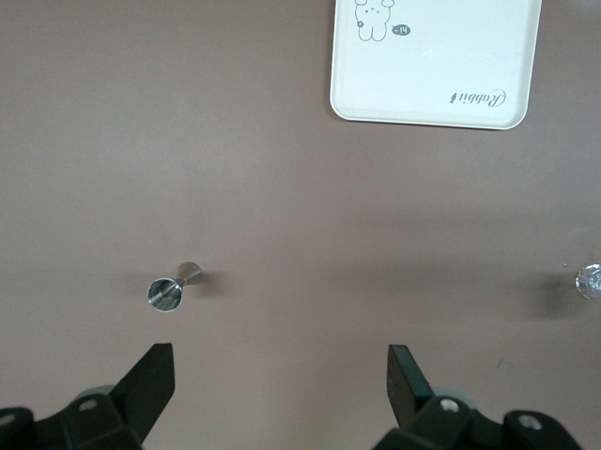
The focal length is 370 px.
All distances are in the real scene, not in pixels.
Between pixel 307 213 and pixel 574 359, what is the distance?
1.745 ft

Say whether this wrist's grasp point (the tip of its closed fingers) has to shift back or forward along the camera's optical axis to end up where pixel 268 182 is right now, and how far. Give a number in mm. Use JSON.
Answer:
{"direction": "forward", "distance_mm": 420}

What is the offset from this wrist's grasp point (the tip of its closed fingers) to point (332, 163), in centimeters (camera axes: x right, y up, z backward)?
(5.7, 16.7, -41.7)

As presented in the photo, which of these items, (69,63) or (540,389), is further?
(540,389)

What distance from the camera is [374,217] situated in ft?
1.95

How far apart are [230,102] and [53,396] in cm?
58.9

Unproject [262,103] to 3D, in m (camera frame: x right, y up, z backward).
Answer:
(-0.064, 0.196, -0.568)

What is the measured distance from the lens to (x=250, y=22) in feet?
1.81

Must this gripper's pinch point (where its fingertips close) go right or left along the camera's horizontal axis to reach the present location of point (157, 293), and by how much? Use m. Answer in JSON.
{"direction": "left", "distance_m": 0.190}

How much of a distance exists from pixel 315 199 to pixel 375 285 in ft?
0.58

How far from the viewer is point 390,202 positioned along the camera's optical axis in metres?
0.59

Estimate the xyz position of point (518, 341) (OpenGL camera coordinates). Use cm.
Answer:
(37.2, -19.5, -62.4)

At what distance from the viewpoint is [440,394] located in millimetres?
635

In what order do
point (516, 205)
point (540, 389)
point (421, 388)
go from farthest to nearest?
point (540, 389)
point (516, 205)
point (421, 388)

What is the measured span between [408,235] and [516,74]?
301 millimetres

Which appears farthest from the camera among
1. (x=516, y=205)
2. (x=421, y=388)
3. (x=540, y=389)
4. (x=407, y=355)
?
(x=540, y=389)

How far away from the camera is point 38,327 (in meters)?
0.61

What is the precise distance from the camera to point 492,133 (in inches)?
22.69

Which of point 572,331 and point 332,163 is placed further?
point 572,331

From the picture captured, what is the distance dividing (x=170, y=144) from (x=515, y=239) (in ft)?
1.91

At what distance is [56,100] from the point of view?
22.23 inches

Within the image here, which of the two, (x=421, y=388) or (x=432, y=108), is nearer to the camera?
(x=421, y=388)

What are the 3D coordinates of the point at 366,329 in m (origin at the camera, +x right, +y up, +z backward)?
(0.108, -0.171, -0.619)

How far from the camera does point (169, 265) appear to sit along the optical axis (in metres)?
0.60

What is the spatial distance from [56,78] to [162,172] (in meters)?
0.21

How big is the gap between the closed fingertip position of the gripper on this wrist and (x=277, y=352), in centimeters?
48.4

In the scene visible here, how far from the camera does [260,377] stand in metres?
0.63
